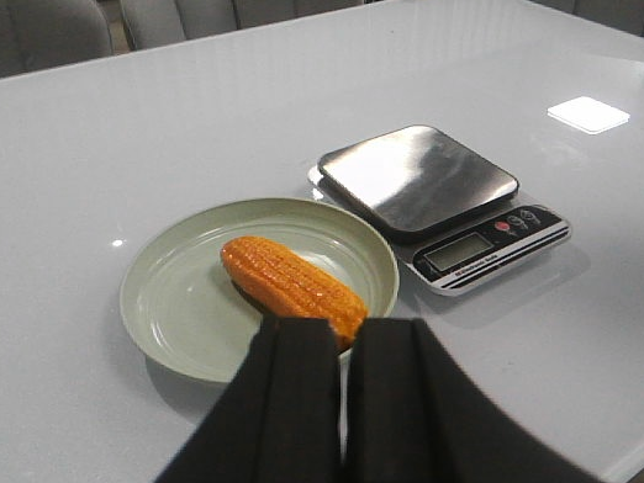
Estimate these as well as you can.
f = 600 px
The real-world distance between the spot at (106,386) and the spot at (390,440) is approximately 36 centimeters.
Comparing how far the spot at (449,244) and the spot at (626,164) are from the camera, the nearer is the spot at (449,244).
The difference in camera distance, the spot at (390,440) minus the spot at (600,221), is -45 centimeters.
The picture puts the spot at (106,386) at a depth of 40 centimeters.
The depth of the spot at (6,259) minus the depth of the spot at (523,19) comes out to -45 centimeters.
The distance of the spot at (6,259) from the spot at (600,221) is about 51 centimeters.
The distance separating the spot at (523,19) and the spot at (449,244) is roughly 66 centimeters.
